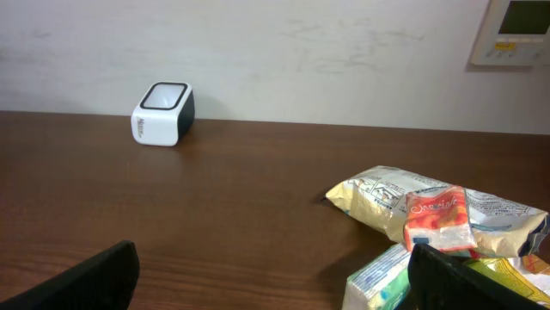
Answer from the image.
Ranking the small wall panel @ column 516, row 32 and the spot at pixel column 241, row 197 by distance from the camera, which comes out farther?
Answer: the small wall panel @ column 516, row 32
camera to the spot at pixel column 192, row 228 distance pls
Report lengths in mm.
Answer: 339 millimetres
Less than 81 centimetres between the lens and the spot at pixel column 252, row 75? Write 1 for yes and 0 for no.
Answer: 1
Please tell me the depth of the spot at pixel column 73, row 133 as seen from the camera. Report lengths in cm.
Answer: 56.5 centimetres
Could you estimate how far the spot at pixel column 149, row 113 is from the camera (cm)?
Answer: 50.0 centimetres
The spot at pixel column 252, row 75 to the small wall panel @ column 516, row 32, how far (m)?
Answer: 0.498 metres
